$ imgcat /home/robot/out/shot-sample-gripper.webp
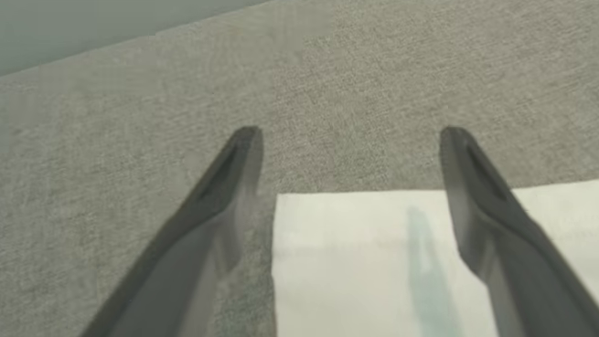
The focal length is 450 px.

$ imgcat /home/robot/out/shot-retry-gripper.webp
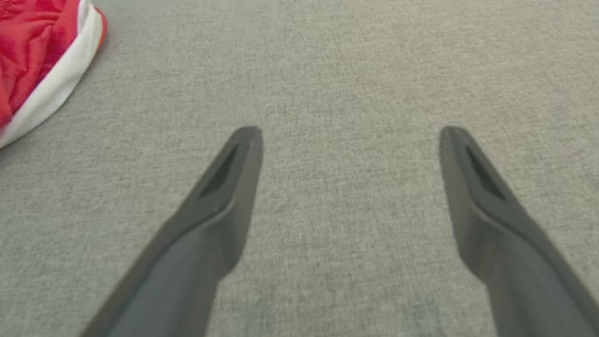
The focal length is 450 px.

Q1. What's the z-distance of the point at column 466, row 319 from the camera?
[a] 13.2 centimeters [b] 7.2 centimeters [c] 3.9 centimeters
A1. [a] 13.2 centimeters

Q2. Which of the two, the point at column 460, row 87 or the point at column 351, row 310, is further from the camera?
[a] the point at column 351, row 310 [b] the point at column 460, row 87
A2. [b] the point at column 460, row 87

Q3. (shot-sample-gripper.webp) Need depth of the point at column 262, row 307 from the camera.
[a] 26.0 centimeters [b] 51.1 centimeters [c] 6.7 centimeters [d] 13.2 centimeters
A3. [d] 13.2 centimeters

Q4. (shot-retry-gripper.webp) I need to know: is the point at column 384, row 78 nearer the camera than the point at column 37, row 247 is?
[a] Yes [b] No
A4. [b] No

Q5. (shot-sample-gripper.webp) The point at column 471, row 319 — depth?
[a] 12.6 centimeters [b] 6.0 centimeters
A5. [a] 12.6 centimeters

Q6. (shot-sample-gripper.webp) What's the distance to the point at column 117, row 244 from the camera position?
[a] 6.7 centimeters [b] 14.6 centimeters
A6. [b] 14.6 centimeters

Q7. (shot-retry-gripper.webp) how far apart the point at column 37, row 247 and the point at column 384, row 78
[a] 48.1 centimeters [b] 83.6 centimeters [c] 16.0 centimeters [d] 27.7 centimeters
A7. [c] 16.0 centimeters

